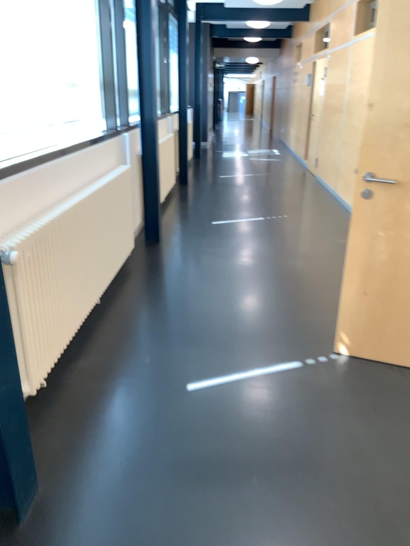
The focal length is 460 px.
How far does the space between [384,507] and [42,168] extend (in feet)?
7.30

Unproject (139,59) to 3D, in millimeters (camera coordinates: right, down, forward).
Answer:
(-580, -1842, 4066)

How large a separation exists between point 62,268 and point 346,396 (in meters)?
1.62

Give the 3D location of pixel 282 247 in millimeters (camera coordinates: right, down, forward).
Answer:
(760, -192, 4480)

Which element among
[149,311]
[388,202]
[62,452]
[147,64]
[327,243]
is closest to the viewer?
[62,452]

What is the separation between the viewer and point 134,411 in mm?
2191

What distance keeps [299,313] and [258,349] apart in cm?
58

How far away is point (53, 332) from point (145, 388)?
0.55m

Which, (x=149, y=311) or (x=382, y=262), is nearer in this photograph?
(x=382, y=262)

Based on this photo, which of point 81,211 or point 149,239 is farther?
point 149,239

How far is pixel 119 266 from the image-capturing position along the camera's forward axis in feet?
12.7

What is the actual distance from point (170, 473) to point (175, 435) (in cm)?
22

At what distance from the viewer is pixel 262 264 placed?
407 centimetres

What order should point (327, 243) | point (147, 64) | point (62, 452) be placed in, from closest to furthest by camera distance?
point (62, 452), point (147, 64), point (327, 243)

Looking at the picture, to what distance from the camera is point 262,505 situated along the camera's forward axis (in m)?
1.70

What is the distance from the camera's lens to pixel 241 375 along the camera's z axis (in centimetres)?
249

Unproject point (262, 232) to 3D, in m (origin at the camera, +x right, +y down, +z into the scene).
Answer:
(0.63, -0.37, 4.93)

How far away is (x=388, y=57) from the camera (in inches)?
85.1

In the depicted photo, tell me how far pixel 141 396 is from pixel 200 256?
214 cm

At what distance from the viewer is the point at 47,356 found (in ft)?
7.52

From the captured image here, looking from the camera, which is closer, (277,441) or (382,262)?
(277,441)

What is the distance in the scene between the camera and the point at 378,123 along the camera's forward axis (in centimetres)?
227

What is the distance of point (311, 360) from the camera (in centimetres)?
265
